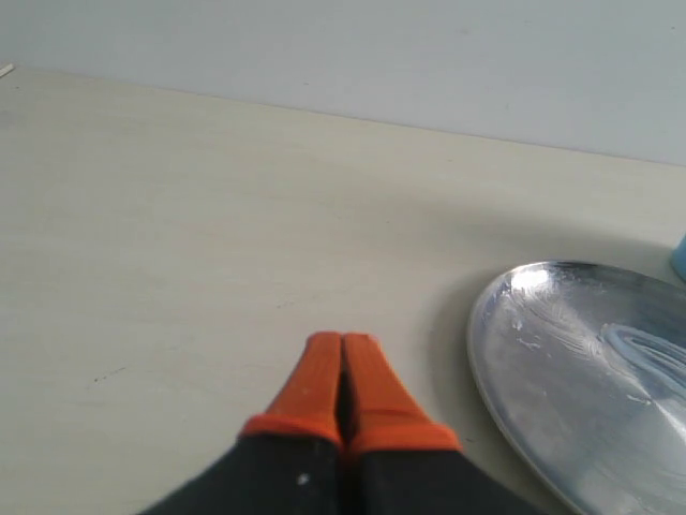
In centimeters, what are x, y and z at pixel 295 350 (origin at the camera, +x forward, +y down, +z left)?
(34.3, 7.6, 2.9)

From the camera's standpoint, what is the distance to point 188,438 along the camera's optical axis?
28.3 centimetres

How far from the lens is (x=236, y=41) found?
2.001 ft

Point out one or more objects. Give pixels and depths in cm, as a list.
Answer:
- steel plate (580, 376): 35.8 cm

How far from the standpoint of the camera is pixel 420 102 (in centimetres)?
65.6

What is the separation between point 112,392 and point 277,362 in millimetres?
95

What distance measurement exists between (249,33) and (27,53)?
0.261 metres

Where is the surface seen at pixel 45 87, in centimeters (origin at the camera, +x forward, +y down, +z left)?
(60.3, -16.5, 33.3)

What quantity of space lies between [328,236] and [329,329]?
0.358ft

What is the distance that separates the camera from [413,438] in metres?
0.077

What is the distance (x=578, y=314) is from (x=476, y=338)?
96mm

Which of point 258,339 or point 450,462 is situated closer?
point 450,462

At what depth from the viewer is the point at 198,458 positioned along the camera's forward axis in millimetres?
275

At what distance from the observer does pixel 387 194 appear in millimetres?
525

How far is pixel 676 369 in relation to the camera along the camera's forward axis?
14.83 inches

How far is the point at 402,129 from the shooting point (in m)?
0.663

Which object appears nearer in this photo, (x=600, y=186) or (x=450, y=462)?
(x=450, y=462)

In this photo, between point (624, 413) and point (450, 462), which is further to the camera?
point (624, 413)
